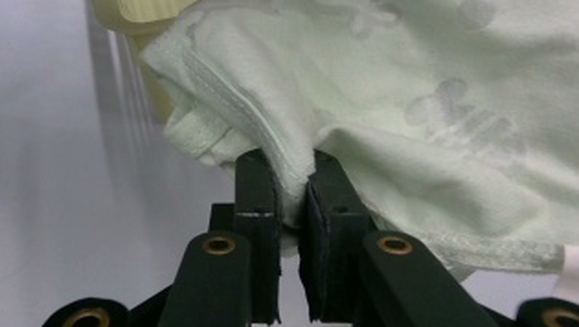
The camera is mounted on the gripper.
> The surface at [74, 219] or the cloth at [374, 92], which one's closer? Answer in JSON.
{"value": "cloth at [374, 92]"}
> is the surface at [383, 135] closer than 4.5 centimetres to the camera
Answer in JSON.
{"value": false}
> Along the viewing direction, how far away is the surface at [528, 79]? Give it in centimetres. Answer in JSON.
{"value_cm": 9.7}
> I want the one farther from the camera, the surface at [238, 46] or the surface at [127, 101]. Answer in JSON.
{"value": "surface at [127, 101]"}
> Distance, the surface at [238, 46] to the cloth at [374, 92]? Give it in centimetres. Answer in JSON.
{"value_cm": 3.5}
> Check whether the distance from the camera to the surface at [254, 199] is below 10 centimetres. Answer in JSON.
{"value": true}
> In this picture, how far from the camera is the surface at [530, 136]? Give it in centimetres. Answer in JSON.
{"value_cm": 9.8}
